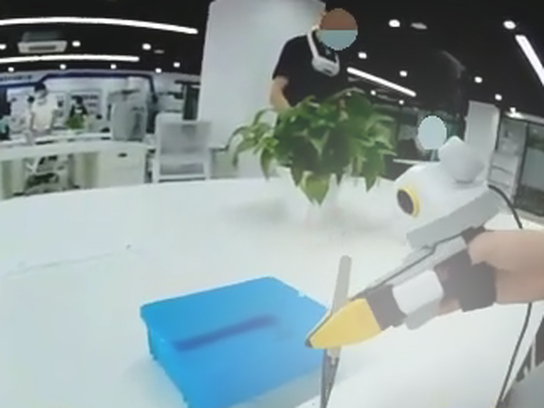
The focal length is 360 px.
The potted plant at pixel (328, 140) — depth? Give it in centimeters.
The image puts the potted plant at pixel (328, 140) at a depth of 75.0 cm.
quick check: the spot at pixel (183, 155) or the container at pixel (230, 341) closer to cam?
From the camera's viewpoint, the closer of the spot at pixel (183, 155) and the container at pixel (230, 341) is the container at pixel (230, 341).
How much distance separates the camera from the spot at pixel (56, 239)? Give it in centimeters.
The distance between the lens and the spot at pixel (56, 239) is 60.3 cm.
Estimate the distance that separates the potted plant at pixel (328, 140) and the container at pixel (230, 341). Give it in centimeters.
The actual distance between the potted plant at pixel (328, 140) and the container at pixel (230, 341) is close to 51.2 cm.
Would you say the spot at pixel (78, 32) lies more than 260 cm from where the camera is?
yes
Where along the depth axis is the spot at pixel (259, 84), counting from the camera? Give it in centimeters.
Relative to the camera, the spot at pixel (259, 84) sits at a depth of 309.9 cm.
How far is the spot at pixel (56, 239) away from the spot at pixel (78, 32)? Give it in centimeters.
The spot at pixel (56, 239) and the spot at pixel (78, 32) are 539.7 cm apart.
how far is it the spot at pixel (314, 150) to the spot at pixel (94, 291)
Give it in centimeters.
Measured in 3D, the distance from the spot at pixel (314, 150) to the spot at pixel (94, 291) is 53.3 cm.
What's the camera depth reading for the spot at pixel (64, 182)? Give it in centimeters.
In camera coordinates, the spot at pixel (64, 182) has a depth of 395.9 cm.
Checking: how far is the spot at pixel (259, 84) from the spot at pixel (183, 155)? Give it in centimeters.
A straight line from the spot at pixel (259, 84) to the spot at pixel (183, 155) would be 92.8 cm long.
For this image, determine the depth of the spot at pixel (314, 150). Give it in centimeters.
Looking through the camera, the spot at pixel (314, 150) is about 77.2 cm away.
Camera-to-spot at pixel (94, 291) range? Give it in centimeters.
The image puts the spot at pixel (94, 291) at a depth of 43.3 cm.
